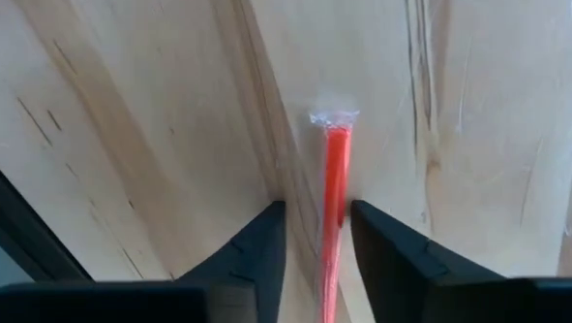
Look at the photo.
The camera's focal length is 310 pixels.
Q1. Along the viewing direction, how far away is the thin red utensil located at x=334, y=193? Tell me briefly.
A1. About 10.2 cm.

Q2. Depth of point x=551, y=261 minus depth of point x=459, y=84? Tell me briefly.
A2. 3.5 cm behind.

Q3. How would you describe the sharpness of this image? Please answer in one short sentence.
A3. The image is somewhat soft and blurry.

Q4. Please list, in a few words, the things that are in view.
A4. Thin red stick with whitish tip, pale wooden surface, black gripper fingers, dark strip at left edge

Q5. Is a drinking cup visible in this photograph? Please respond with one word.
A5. No

